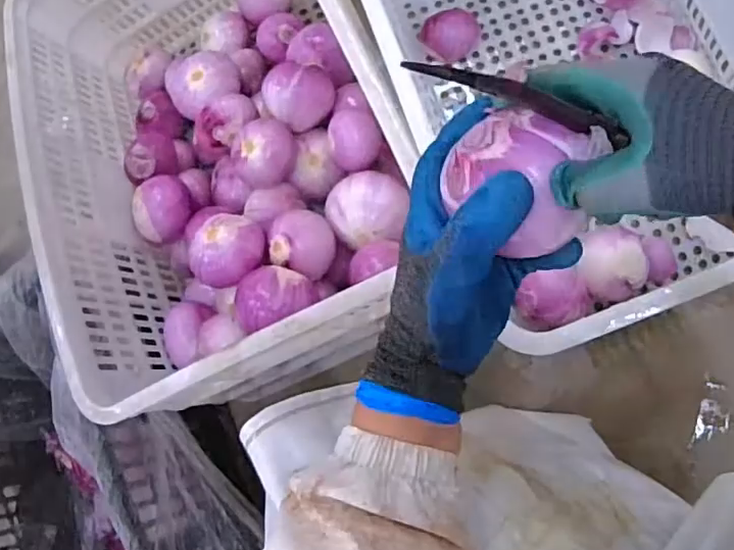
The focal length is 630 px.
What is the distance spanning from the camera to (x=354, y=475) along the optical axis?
0.300 meters

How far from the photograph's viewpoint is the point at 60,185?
0.698 metres

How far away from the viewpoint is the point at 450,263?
293 millimetres

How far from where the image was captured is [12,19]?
0.706 meters

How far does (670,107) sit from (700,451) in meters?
0.641

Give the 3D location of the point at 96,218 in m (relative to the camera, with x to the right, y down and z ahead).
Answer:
(-0.348, -0.071, 0.753)

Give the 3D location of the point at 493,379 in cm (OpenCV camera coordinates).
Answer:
(15.9, 13.3, 78.0)

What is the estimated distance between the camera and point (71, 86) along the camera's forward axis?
0.805 m

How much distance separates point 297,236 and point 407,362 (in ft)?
1.379

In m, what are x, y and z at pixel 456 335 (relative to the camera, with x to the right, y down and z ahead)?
(0.045, 0.031, 0.318)

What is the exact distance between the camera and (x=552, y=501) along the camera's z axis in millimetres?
397

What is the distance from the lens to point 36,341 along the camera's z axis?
659 millimetres

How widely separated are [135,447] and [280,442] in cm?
34.4

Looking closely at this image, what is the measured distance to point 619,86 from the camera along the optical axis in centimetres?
26.2

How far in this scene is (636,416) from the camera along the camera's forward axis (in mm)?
737
